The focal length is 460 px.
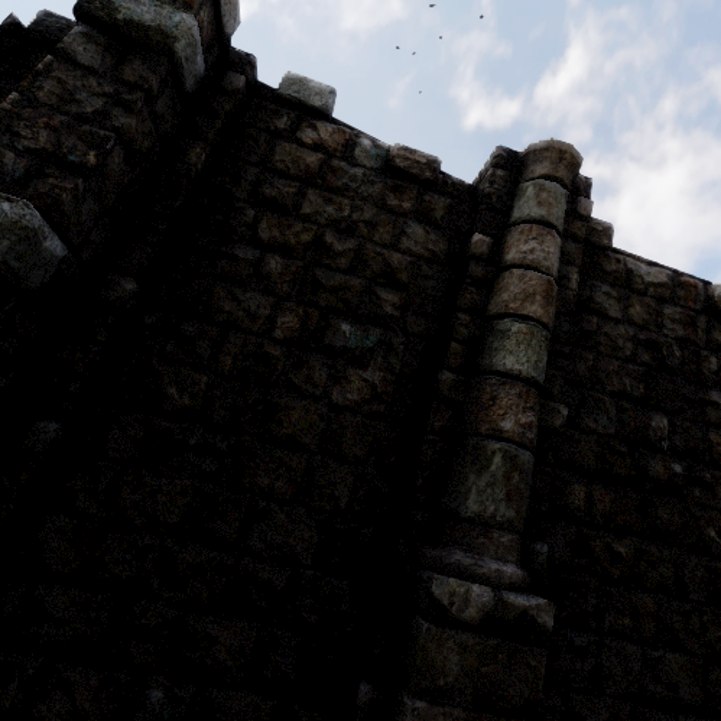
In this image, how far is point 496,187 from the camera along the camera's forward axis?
529 cm

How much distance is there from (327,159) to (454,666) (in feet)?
16.5

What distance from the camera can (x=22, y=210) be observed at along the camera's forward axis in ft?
9.50

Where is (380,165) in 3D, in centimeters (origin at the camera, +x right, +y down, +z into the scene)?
(24, -232, 542)

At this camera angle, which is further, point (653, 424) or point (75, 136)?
point (653, 424)

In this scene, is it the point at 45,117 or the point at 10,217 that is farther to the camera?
the point at 45,117

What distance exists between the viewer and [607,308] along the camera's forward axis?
17.9 feet

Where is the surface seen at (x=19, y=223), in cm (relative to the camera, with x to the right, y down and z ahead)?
(-210, -85, 290)

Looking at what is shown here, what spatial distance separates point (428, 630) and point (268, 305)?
3.15 m

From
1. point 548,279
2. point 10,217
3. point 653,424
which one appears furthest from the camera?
point 653,424

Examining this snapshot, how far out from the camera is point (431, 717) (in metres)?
3.20

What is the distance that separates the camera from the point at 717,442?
17.0 ft

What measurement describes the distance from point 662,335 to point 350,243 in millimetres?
3909

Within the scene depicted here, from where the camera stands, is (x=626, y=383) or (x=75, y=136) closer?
(x=75, y=136)

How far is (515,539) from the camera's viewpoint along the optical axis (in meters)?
3.86

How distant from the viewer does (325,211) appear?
16.7 ft

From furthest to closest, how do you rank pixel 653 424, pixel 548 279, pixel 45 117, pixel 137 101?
pixel 653 424
pixel 548 279
pixel 137 101
pixel 45 117

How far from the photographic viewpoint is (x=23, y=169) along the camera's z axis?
333cm

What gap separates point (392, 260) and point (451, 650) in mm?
3637

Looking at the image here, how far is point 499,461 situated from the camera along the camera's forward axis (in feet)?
13.1

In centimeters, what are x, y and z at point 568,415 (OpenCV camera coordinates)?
(225, 59, 495)

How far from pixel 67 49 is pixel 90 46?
0.58 feet

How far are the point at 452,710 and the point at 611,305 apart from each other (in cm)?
449
